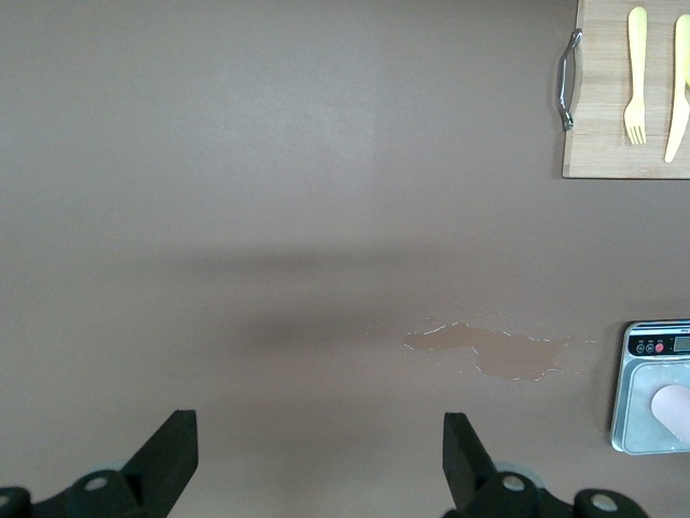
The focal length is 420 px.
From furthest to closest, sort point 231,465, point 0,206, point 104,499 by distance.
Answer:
1. point 231,465
2. point 0,206
3. point 104,499

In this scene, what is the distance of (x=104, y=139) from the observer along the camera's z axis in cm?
48.7

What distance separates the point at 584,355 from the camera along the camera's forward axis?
605 mm

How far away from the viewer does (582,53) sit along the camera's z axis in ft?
1.688

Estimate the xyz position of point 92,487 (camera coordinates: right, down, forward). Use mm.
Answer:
(-63, 55, 102)

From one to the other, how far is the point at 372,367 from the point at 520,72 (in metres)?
0.425

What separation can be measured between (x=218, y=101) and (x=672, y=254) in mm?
643

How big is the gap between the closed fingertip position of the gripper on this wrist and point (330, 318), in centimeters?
39.3

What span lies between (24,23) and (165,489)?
21.89 inches

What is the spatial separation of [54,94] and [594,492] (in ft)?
1.956

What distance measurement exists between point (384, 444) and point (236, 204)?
0.394 metres

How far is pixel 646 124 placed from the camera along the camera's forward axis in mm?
532

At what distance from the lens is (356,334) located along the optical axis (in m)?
0.565

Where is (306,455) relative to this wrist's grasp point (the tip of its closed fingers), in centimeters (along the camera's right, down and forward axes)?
(-4.9, 21.2, 43.0)

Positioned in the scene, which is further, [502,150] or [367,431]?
[367,431]

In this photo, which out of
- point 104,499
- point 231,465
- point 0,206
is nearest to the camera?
point 104,499

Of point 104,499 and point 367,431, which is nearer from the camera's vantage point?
point 104,499

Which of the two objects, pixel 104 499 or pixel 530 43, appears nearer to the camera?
pixel 104 499

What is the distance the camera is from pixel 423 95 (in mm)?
511

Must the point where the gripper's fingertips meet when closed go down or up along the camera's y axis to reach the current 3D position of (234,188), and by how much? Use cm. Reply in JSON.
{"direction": "up", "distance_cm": 15.5}

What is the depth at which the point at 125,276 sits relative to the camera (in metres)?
0.521

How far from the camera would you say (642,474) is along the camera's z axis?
2.156 ft

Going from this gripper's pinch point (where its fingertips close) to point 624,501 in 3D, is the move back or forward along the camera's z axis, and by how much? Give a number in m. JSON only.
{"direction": "back", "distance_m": 0.070}

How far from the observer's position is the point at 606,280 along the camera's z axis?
1.916 ft

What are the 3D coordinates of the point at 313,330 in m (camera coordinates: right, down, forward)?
(-0.047, 0.089, 0.558)

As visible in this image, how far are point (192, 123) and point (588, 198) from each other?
51.7 cm

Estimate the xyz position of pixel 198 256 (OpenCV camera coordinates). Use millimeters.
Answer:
(-188, -9, 525)
